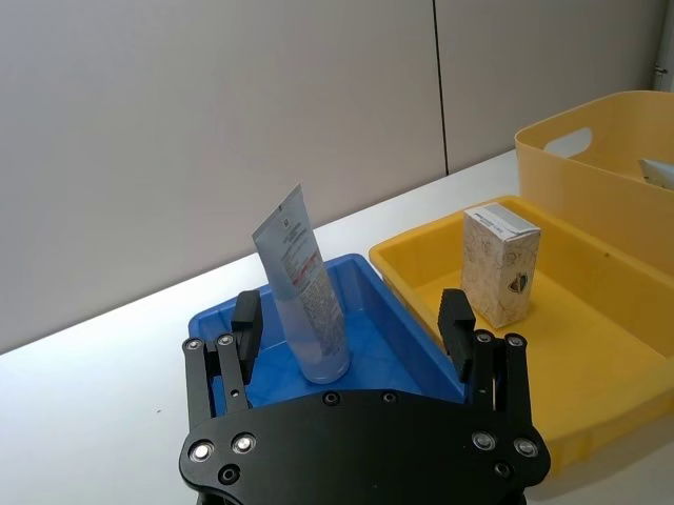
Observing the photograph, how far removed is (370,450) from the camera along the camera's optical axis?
0.347 feet

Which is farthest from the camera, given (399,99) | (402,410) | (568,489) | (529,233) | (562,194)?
(399,99)

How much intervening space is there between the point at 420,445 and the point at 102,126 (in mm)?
460

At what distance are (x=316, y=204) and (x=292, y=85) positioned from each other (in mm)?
172

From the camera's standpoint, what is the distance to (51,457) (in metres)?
0.374

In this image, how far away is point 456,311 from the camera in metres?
0.162

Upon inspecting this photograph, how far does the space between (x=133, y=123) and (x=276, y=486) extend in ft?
1.470

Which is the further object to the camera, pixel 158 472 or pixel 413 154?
pixel 413 154

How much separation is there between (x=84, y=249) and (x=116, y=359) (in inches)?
5.32

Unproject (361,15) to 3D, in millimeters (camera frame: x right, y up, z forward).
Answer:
(31, 292, 504)

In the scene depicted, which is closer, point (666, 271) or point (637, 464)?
point (637, 464)

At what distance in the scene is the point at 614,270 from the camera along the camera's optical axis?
0.350m

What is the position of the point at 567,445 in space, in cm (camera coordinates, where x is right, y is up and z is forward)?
(13.6, -11.3, 24.1)

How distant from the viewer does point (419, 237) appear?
0.432 m

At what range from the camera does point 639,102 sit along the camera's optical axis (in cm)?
49.7

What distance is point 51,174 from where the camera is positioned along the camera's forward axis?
1.409 feet

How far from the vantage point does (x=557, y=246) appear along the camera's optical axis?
408 millimetres
